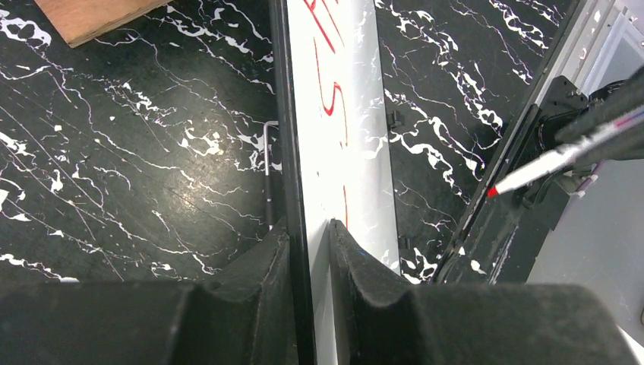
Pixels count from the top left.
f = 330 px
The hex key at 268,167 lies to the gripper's left.
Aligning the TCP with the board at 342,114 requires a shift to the right.
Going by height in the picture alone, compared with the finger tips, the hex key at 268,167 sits higher.
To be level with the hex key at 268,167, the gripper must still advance 171 mm.
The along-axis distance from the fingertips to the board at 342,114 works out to 74 mm.
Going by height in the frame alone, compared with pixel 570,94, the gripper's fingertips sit lower.
